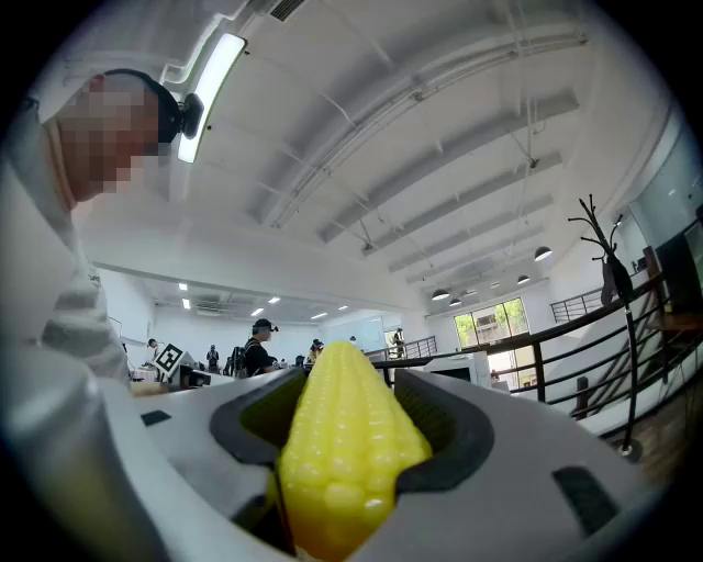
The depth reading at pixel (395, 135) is 1.77 m.
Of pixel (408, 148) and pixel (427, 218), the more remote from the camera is pixel (427, 218).
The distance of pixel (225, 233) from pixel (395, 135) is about 2.93 m.
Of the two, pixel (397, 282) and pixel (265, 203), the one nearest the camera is pixel (265, 203).
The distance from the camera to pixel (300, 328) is 7.36 m.
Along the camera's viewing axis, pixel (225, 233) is 2.23 m out.
